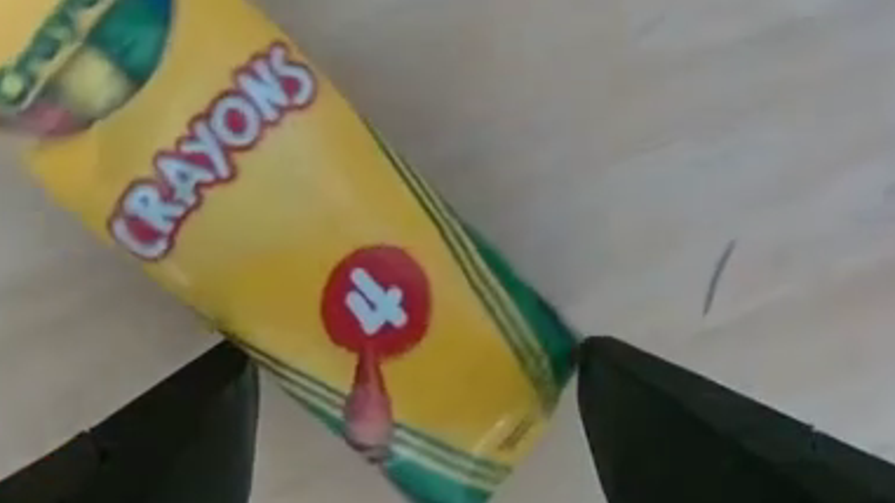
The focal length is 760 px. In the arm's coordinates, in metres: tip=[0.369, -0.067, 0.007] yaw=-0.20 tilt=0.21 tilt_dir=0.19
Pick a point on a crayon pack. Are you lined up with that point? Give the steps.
Crayon pack: at (254, 186)
Where the gripper would land: (421, 361)
Offset right in the picture ≈ -0.023 m
Offset up in the picture ≈ 0.028 m
Picture right, in the arm's axes = (cos(yaw), sin(yaw)) = (cos(-0.20), sin(-0.20)) = (0.980, -0.199)
Picture up, in the arm's axes = (-sin(yaw), cos(yaw)) = (0.199, 0.980)
Move = offset right × picture right + offset up × picture up = -0.023 × (0.980, -0.199) + 0.028 × (0.199, 0.980) = (-0.017, 0.032) m
Target = tip + move = (0.369, -0.067) + (-0.017, 0.032) = (0.352, -0.035) m
Distance to move = √((-0.017)² + 0.032²) = 0.036 m
Lined up (within 0.02 m)? 0.036 ≥ 0.02, so no
